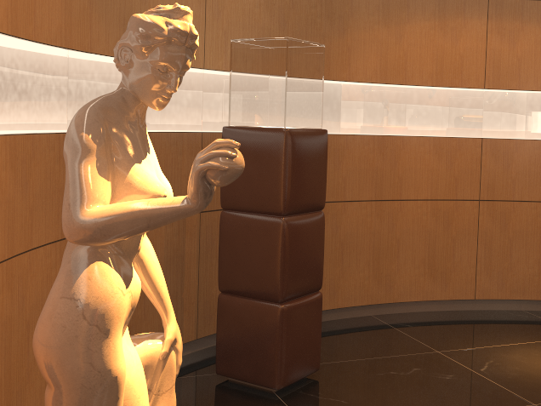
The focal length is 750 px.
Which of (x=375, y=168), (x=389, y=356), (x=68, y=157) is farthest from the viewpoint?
(x=375, y=168)

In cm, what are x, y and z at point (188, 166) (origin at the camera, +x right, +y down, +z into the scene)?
(-51, -23, 476)

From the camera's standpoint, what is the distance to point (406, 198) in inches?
237

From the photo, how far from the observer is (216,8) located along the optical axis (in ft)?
15.8

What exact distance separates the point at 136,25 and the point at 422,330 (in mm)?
4319

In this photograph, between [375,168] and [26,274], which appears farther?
[375,168]

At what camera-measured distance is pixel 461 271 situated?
6226 mm

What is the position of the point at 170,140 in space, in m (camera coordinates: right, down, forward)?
(-0.61, -0.38, 4.60)

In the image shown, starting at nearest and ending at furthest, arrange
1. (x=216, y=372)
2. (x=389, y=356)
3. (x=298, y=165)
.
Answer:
(x=298, y=165) < (x=216, y=372) < (x=389, y=356)

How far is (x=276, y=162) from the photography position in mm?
4158

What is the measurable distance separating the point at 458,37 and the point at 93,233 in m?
4.87

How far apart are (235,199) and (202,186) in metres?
2.64

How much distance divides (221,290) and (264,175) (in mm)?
758

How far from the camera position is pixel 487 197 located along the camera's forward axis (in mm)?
6184

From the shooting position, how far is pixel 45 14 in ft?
11.2

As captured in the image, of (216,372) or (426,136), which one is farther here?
(426,136)

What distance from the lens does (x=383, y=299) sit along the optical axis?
19.9ft

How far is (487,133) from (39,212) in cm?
393

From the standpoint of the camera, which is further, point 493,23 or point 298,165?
point 493,23

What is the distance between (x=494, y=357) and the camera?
508 centimetres

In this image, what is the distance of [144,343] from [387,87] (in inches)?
161

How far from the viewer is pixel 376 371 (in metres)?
4.74

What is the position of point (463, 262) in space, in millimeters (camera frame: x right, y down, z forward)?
(1596, 493, 6221)
